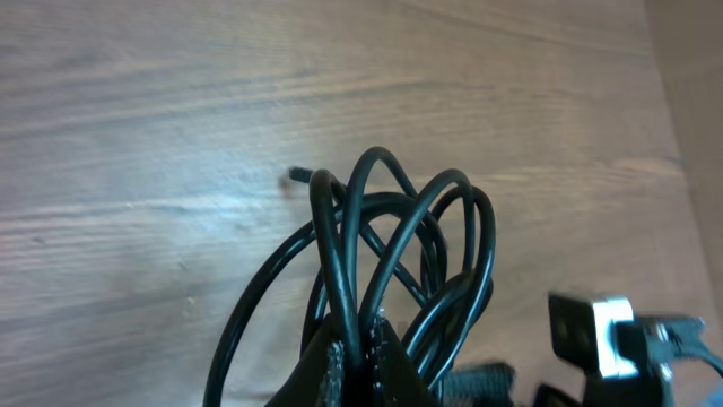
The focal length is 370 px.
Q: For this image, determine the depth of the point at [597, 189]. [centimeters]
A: 58.0 cm
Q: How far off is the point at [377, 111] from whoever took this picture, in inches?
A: 15.9 in
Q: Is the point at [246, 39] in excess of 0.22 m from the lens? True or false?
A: True
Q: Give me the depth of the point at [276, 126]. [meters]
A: 0.348 m
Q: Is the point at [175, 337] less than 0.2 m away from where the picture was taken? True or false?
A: False
